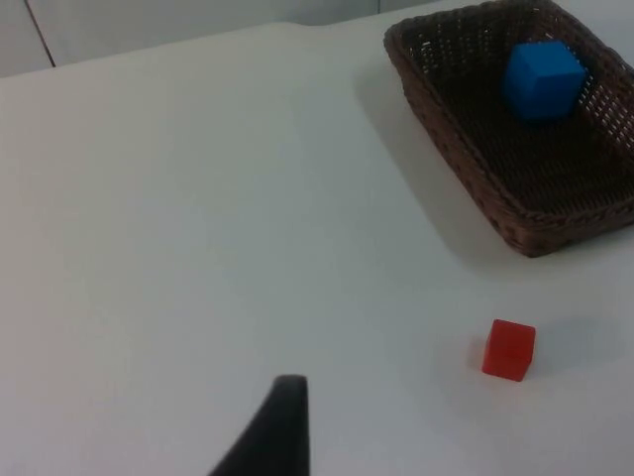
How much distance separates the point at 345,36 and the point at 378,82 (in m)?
0.101

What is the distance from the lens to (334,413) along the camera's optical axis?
434 millimetres

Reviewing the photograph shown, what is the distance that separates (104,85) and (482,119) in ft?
1.368

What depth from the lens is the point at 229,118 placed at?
2.129 ft

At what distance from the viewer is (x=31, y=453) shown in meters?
0.422

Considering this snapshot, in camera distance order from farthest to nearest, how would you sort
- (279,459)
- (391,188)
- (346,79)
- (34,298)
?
(346,79)
(391,188)
(34,298)
(279,459)

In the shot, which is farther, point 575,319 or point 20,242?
point 20,242

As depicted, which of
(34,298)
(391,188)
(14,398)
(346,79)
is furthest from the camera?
(346,79)

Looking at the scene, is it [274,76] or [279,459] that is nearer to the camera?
[279,459]

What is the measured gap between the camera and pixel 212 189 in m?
0.581

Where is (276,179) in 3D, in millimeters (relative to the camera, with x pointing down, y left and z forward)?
(-67, 42, 588)

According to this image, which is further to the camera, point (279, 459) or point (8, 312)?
point (8, 312)

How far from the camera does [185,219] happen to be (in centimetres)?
55.8

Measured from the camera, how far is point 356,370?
45.6 cm

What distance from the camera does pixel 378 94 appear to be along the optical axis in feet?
2.189

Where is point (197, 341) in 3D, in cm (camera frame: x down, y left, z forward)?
(7.2, 9.6, 47.5)

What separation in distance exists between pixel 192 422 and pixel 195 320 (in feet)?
0.281

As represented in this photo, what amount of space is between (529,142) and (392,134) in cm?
13.3

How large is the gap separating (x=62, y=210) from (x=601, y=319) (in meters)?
0.475

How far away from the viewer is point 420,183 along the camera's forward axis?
578mm

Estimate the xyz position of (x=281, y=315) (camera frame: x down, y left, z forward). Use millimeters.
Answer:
(54, 31, 488)

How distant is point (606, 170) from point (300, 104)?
31.3cm

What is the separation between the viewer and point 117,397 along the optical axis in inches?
17.60
